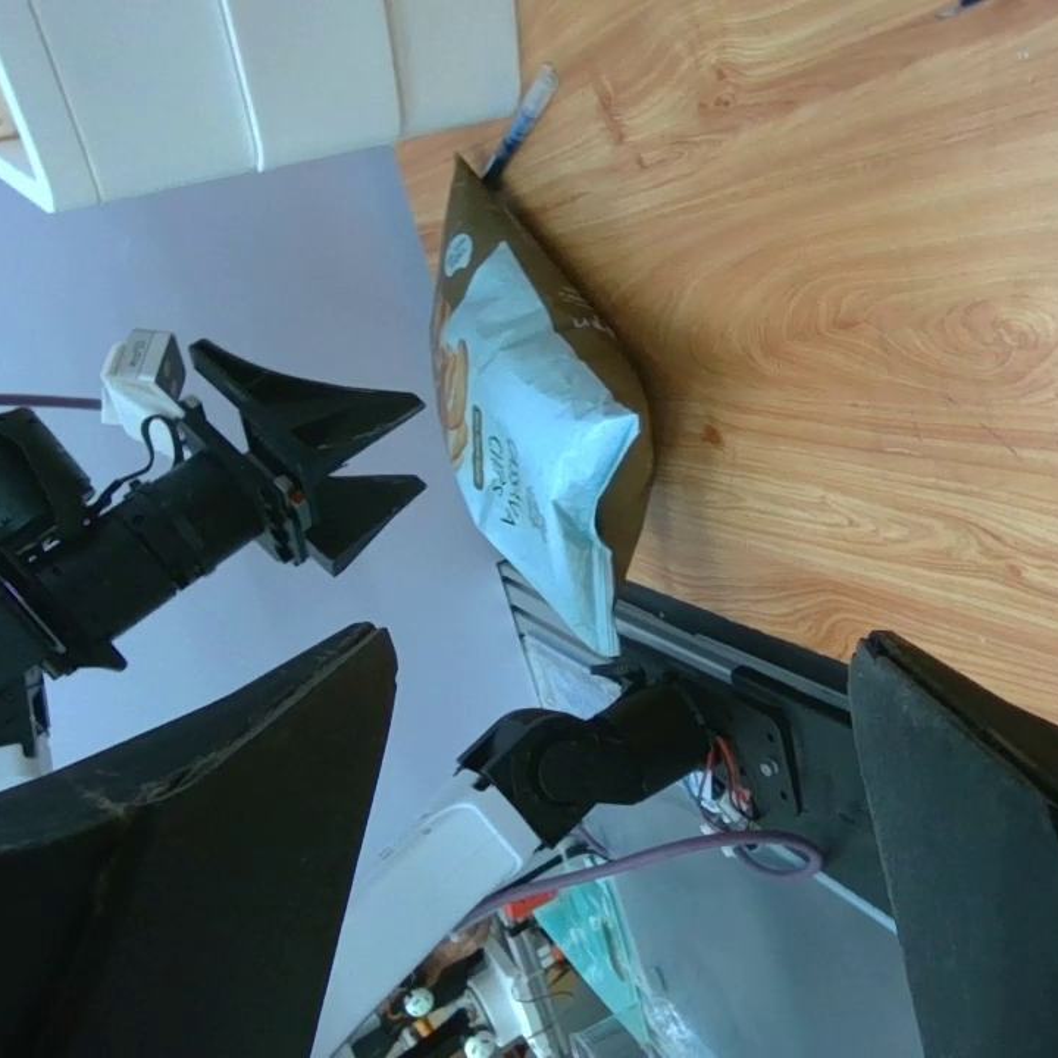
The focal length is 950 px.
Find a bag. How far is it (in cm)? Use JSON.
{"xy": [541, 406], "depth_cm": 47.6}
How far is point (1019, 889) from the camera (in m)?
0.082
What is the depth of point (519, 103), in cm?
53.7
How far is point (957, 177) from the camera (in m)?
0.317
